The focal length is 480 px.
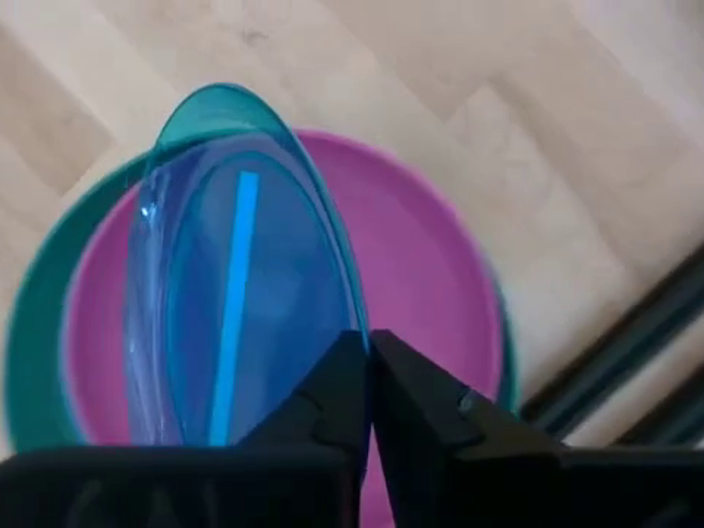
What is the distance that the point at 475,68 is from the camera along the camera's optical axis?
27.7 centimetres

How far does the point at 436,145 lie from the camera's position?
28.0cm

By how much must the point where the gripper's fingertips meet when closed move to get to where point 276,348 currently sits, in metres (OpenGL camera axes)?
(-0.025, -0.006, -0.033)

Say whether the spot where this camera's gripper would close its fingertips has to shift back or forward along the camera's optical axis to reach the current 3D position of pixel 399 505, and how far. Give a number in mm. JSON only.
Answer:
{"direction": "back", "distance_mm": 27}

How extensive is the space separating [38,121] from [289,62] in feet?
0.503

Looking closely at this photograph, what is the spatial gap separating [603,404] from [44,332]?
30.3 centimetres

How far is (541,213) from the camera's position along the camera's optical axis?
0.285 metres

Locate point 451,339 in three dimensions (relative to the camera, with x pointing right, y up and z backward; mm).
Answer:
(46, -35, -225)

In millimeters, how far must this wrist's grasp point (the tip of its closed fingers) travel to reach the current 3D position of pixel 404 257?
124

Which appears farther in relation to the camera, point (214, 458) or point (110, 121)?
point (110, 121)

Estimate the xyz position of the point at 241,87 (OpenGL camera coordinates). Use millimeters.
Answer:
(-64, 101, -270)

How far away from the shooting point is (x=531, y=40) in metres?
0.277

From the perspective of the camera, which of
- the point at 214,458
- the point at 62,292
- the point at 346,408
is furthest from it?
the point at 62,292

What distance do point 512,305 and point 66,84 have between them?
0.294m

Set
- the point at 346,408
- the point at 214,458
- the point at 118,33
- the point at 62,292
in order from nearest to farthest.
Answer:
the point at 214,458 → the point at 346,408 → the point at 62,292 → the point at 118,33

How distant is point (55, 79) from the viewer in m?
0.268

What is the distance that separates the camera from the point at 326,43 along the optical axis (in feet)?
0.896

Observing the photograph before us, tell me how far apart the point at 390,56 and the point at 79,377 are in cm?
23.9

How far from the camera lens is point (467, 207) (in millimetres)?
284

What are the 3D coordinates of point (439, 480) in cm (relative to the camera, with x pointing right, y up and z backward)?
(1.1, -2.9, -6.4)

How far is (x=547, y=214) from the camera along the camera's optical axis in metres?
0.286

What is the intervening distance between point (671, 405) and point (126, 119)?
1.163 ft

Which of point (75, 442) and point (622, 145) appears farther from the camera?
point (622, 145)

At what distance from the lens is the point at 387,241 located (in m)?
0.230

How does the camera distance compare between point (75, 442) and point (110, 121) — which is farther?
point (110, 121)

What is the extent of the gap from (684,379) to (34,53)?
1.387ft

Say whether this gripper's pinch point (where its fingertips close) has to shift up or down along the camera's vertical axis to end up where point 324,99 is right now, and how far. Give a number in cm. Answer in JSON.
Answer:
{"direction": "up", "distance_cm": 11.5}
